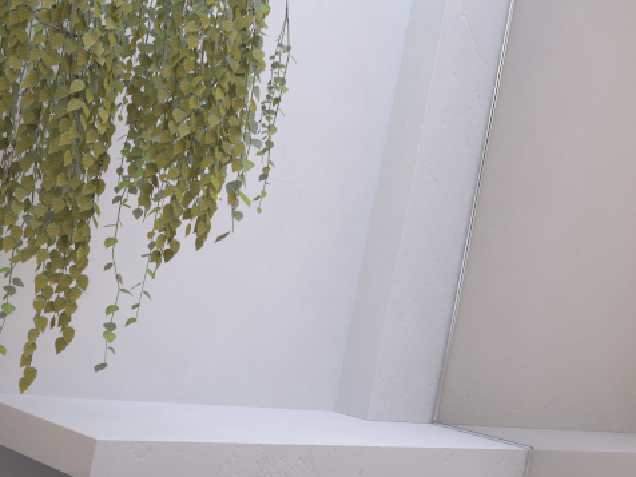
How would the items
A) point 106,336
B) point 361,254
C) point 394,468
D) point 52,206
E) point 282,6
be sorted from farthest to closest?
1. point 361,254
2. point 282,6
3. point 394,468
4. point 106,336
5. point 52,206

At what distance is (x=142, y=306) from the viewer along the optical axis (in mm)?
3639

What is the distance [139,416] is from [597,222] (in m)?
1.48

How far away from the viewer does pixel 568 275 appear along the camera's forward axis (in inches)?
144

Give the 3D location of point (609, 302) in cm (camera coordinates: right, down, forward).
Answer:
(91, 20, 350)

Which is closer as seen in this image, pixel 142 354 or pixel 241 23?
pixel 241 23

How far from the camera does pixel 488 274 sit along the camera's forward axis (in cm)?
397

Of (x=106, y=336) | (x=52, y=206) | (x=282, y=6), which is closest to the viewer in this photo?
(x=52, y=206)

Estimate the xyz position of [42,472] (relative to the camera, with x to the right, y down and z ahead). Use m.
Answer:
(-0.73, 0.67, 3.51)

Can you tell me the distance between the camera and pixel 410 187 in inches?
155

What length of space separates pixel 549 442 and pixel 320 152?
125 centimetres

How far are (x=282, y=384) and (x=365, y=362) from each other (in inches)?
11.0

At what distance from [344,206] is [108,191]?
2.66ft

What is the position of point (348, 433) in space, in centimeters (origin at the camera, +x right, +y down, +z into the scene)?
(10, 59, 350)

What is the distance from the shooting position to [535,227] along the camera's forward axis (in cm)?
383

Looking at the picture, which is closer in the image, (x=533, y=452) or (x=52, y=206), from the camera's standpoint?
(x=52, y=206)

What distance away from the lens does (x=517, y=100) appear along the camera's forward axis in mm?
4010

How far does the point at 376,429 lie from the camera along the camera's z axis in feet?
12.1

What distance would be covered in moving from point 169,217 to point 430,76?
90.5 inches

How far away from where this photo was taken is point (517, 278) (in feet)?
12.6

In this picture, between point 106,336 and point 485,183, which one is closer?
point 106,336

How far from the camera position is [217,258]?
12.3ft

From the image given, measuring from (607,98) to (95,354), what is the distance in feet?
5.71
